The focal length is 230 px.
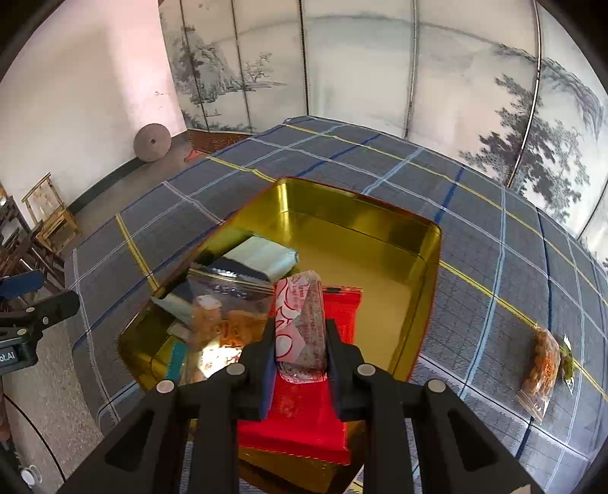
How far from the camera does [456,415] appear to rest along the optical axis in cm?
4.9

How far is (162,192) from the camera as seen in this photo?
34.5 centimetres

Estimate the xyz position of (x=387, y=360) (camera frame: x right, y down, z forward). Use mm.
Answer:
(67, 74, 159)

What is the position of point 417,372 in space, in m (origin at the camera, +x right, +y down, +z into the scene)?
(0.091, 0.084, 0.150)

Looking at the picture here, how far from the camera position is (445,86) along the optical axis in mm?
552

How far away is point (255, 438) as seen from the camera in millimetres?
87

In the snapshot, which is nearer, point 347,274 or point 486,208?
point 347,274

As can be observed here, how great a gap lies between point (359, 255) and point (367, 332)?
3.19 inches

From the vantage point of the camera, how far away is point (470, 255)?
0.724 ft

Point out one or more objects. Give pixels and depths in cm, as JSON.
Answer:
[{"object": "pink-and-white snack packet", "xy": [300, 323], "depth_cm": 10.1}, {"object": "painted screen", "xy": [380, 76], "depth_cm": 68.5}, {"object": "red packet", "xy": [304, 410], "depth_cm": 9.6}, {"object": "gold tin", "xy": [380, 220], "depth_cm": 22.0}]

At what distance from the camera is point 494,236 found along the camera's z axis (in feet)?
0.790

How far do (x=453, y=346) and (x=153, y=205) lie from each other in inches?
17.16

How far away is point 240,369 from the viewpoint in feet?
0.242

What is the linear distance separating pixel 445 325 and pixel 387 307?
0.192 ft

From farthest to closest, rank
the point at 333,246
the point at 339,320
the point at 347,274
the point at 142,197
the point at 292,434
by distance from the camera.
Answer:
the point at 142,197 → the point at 333,246 → the point at 347,274 → the point at 339,320 → the point at 292,434

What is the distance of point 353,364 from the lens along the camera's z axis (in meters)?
0.080

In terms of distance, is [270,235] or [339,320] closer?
[339,320]

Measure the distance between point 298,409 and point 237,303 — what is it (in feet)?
0.217
